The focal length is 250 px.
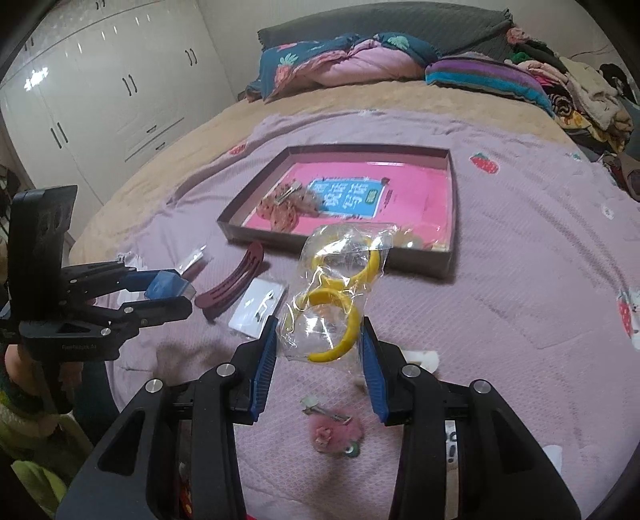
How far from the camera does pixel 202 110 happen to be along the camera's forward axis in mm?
2065

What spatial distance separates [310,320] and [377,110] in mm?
651

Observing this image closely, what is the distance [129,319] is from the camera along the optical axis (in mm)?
121

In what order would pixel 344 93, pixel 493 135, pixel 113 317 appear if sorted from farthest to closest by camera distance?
pixel 344 93
pixel 493 135
pixel 113 317

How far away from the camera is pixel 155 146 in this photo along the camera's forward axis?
69.21 inches

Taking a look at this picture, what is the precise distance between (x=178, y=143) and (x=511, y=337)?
1.564 meters

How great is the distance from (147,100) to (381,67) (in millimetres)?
2070

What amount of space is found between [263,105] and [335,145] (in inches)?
41.43

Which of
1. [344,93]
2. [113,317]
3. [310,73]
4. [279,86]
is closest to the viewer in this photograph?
[113,317]

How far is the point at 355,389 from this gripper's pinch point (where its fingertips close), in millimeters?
91

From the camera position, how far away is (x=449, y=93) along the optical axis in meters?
0.690

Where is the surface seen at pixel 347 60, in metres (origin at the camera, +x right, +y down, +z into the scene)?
(0.151, -1.042, 0.940)

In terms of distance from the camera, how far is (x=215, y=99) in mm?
2154

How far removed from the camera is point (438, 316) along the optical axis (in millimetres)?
202

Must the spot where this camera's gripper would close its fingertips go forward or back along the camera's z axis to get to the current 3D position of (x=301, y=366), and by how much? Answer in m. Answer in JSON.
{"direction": "forward", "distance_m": 0.074}

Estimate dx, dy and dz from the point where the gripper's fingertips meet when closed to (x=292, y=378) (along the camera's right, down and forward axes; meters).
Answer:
(-0.024, 0.065, 0.068)

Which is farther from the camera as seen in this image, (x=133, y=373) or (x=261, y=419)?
(x=133, y=373)

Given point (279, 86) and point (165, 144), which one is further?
point (165, 144)

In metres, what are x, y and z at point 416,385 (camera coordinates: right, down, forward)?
(0.031, 0.039, 0.067)

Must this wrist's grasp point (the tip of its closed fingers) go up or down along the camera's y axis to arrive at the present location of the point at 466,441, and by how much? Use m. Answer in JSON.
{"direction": "down", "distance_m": 0.018}

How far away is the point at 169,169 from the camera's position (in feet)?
2.586

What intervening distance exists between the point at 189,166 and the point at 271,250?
0.622 m

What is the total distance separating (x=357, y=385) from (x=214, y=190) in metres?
0.453

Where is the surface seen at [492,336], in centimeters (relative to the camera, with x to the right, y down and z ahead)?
(15.5, 6.5, 17.1)

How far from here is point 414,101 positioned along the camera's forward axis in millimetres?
653

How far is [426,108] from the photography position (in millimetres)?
586

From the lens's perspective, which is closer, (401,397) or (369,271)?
(401,397)
